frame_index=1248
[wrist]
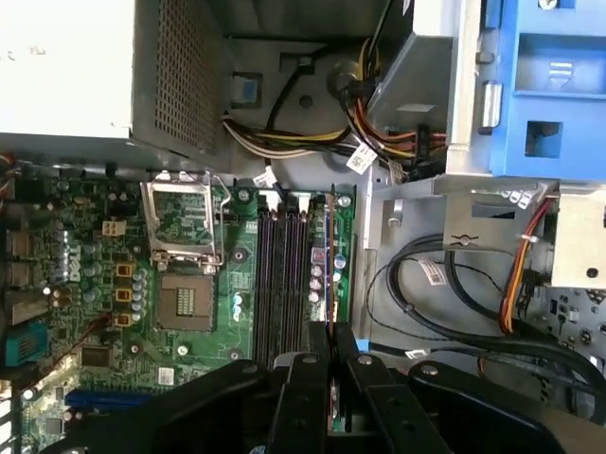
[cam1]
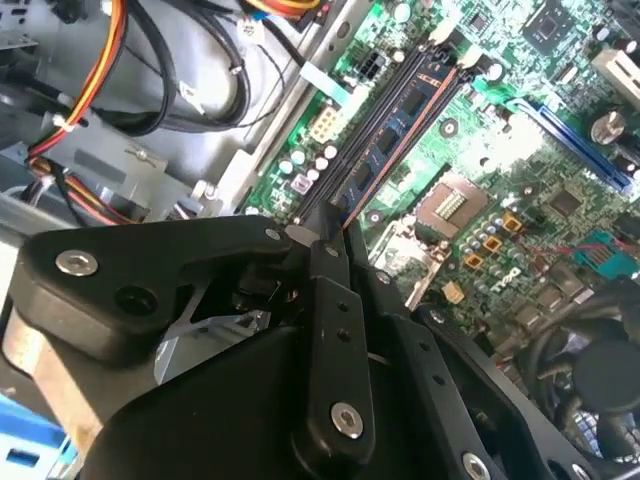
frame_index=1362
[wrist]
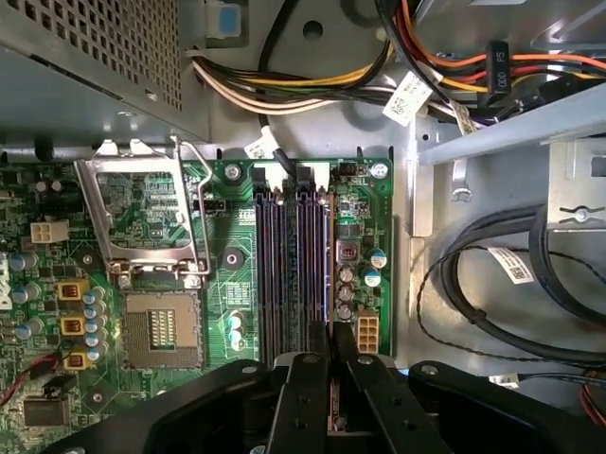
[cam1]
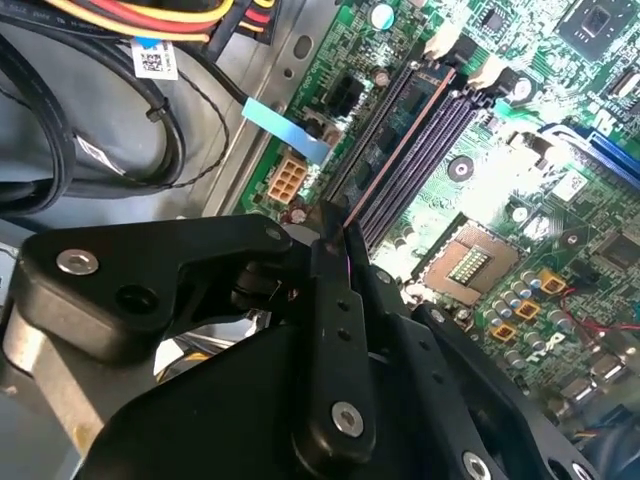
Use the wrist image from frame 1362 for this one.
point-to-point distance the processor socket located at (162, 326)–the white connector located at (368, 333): 0.105 m.
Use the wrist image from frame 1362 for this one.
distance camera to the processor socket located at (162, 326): 0.192 m.
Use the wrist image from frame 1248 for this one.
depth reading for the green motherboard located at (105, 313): 0.273 m.
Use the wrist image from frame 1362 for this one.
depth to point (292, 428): 0.077 m.
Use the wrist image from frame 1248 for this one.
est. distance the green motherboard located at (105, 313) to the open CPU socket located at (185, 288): 0.063 m.
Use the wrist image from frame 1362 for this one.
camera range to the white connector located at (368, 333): 0.180 m.
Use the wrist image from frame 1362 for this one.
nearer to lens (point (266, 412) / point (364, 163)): Point (266, 412).
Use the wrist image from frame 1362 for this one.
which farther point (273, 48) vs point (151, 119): Point (273, 48).
